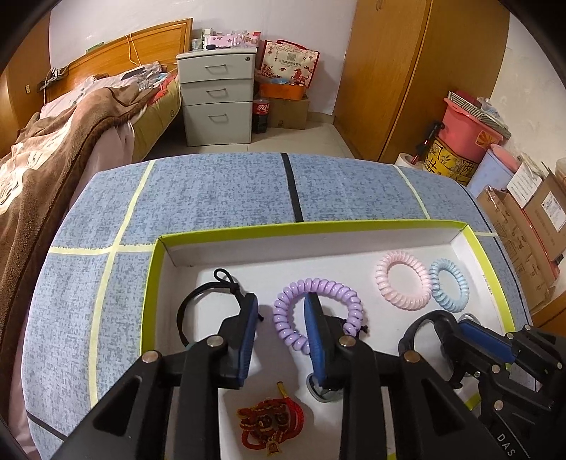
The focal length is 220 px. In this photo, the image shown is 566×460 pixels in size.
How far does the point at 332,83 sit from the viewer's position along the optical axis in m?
1.229

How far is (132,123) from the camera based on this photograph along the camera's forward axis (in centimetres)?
55.4

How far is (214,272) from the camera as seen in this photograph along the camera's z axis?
0.139 m

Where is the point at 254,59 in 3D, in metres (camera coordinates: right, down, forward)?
(-0.122, -0.877, 0.755)

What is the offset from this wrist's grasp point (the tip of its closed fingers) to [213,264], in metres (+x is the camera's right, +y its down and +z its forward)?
(-0.044, -0.021, 0.009)

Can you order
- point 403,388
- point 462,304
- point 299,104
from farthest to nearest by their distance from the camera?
point 299,104
point 462,304
point 403,388

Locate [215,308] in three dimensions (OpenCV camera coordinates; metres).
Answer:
(-0.040, 0.040, 0.126)

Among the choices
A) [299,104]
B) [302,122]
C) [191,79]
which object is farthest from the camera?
[302,122]

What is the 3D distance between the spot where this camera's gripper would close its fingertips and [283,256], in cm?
3.1

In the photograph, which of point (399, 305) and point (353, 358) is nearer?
point (353, 358)

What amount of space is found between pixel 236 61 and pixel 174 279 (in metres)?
1.077

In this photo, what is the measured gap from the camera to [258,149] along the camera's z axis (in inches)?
45.08

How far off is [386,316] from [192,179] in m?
0.204

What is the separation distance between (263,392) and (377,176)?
0.240 meters

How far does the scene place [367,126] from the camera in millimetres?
964

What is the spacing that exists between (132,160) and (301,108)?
108.8 cm

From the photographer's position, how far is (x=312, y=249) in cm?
14.8

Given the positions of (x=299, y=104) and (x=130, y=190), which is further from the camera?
(x=299, y=104)

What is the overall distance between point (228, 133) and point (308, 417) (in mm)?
1262

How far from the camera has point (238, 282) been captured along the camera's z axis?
0.138 meters

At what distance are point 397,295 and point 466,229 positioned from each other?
12.0 cm

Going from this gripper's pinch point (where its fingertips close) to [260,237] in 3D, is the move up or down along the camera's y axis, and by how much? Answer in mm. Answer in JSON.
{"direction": "up", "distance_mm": 39}

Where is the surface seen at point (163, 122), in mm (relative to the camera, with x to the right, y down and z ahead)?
(-522, -544, 763)

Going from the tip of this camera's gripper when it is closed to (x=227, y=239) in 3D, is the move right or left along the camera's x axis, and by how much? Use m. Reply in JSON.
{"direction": "left", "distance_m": 0.031}

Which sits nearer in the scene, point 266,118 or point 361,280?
point 361,280

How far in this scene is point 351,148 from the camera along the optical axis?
1.225m

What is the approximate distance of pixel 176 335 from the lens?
11.0cm
